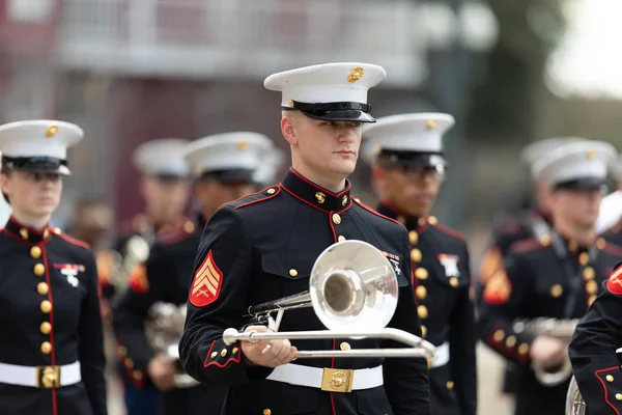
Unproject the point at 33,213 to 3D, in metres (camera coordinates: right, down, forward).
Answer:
(-1.31, 0.03, 12.22)

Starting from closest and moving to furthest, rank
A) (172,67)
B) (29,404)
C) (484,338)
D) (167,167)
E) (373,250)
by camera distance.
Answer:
1. (373,250)
2. (29,404)
3. (484,338)
4. (167,167)
5. (172,67)

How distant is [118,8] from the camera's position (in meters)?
63.1

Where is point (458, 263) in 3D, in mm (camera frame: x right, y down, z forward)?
(762, 286, 13336)

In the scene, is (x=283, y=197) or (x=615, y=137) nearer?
(x=283, y=197)

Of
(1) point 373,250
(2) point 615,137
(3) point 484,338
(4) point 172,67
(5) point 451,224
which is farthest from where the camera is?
(2) point 615,137

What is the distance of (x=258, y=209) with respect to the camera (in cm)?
938

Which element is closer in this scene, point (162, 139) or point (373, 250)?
point (373, 250)

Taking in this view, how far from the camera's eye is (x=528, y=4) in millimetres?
76562

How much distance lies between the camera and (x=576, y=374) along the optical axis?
32.3 ft

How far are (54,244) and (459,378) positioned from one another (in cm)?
214

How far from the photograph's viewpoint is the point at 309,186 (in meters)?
9.49

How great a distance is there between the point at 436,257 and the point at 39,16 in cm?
3353

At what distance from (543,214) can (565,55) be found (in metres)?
51.5

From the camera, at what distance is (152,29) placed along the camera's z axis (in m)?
64.6

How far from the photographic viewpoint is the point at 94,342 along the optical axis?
1244 centimetres

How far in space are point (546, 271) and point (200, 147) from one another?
2.30 metres

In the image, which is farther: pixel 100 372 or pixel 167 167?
pixel 167 167

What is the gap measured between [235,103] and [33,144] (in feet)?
168

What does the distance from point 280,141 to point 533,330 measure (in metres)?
52.9

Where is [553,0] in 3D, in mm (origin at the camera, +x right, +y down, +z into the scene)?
(7130, -6092, 76187)

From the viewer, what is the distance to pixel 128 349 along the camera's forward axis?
15.3 m

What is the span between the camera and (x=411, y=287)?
31.9ft
